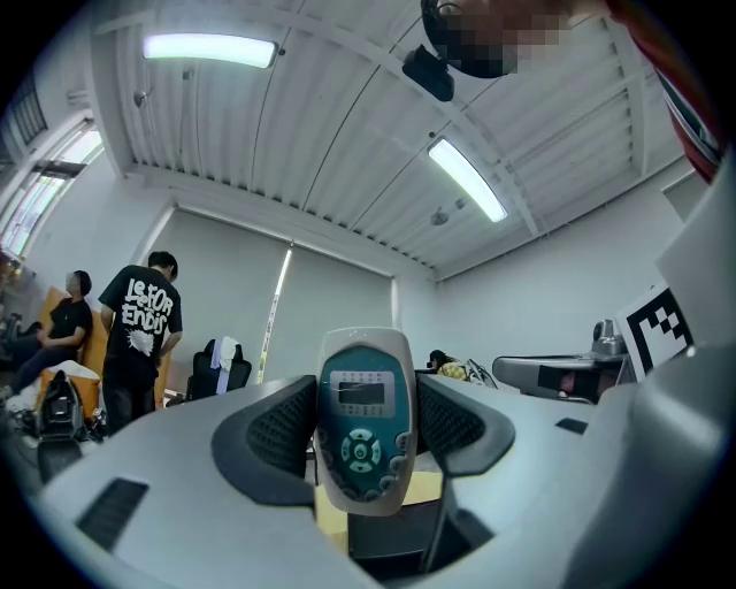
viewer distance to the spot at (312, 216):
246.6 cm
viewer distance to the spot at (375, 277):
317.8 cm
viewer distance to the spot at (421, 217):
224.7 cm
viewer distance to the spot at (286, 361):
204.5 cm
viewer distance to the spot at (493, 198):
140.7 cm
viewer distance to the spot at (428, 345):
317.4 cm
